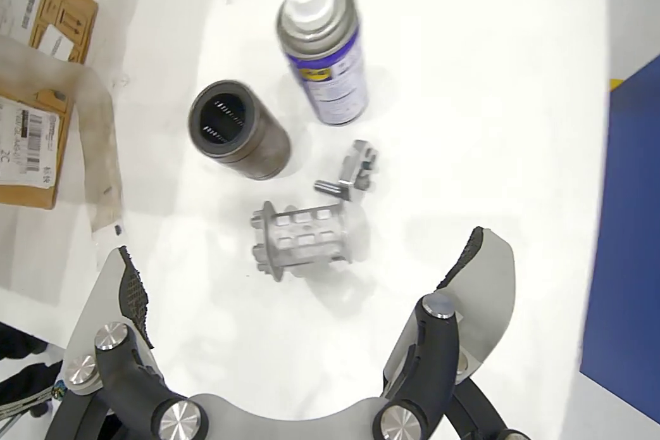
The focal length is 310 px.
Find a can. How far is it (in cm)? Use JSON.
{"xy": [324, 66], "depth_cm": 15.7}
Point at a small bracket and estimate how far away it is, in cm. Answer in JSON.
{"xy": [357, 169], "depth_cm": 21.1}
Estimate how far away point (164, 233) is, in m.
0.278
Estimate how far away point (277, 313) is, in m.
0.245
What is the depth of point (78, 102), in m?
0.312
